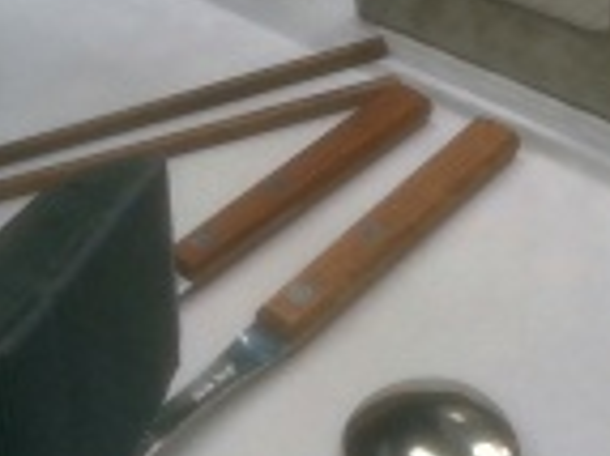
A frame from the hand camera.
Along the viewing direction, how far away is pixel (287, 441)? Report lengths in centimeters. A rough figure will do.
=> 22 centimeters.
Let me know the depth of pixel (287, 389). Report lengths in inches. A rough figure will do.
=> 9 inches.
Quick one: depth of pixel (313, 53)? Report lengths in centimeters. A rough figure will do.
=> 34 centimeters.
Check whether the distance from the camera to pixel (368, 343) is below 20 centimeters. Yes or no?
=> No.
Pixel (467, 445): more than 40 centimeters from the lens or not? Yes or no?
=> No.
